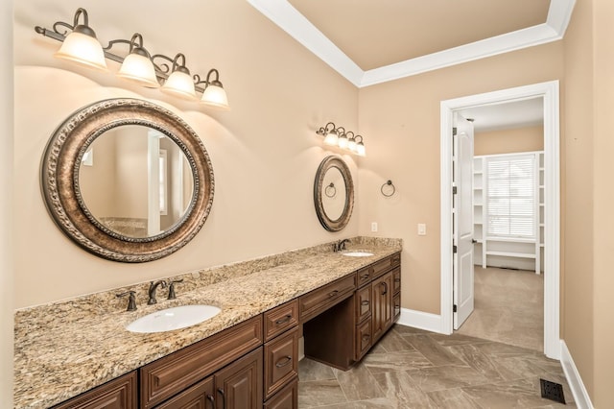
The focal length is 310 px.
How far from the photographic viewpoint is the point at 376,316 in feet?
9.37

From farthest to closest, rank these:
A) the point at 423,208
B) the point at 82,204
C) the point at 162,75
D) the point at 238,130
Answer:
the point at 423,208, the point at 238,130, the point at 162,75, the point at 82,204

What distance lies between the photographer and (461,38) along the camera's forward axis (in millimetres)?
2965

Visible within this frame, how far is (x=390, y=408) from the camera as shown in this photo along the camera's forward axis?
2.09m

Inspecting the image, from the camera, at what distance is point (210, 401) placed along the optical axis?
1.28 m

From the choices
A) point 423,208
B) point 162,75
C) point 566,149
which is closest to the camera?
point 162,75

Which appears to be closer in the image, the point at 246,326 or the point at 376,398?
the point at 246,326

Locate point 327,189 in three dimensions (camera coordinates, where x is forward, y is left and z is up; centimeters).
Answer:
(317, -21, 15)

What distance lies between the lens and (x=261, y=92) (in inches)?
93.1

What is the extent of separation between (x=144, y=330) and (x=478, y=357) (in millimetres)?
2785

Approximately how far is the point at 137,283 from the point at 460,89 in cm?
336

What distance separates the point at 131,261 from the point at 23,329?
18.0 inches

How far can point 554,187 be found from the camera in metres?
2.69

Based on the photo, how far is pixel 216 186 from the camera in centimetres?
200

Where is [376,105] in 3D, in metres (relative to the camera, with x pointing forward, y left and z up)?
(3.71, -0.84, 1.20)

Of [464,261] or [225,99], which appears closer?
[225,99]

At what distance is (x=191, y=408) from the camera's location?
3.98 ft

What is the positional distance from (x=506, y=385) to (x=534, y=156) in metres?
5.04

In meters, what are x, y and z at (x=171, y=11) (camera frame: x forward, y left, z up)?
(1.73, 0.76, 1.09)

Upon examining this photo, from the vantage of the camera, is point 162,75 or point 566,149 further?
point 566,149

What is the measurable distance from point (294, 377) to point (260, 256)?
87cm

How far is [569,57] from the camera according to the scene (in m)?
2.52

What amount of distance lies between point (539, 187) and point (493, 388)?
489 centimetres
